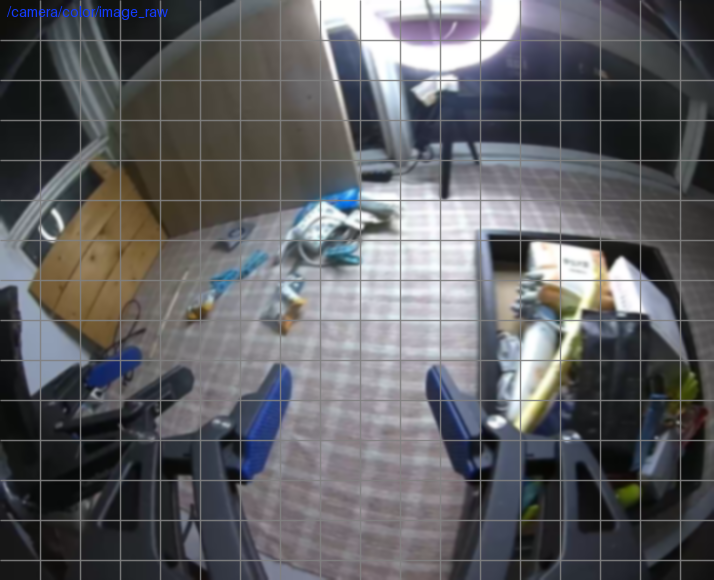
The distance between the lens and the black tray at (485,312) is two hundred fifty-five millimetres.
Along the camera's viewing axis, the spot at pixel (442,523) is one hundred eighty-one millimetres out.
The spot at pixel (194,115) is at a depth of three hundred eighty-seven millimetres.
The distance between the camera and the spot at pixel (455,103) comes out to three hundred forty-six millimetres.
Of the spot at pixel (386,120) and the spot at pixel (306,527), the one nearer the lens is the spot at pixel (306,527).
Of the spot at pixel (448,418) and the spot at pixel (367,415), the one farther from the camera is the spot at pixel (367,415).
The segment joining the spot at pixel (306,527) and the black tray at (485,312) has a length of two hundred eighty-eight millimetres.
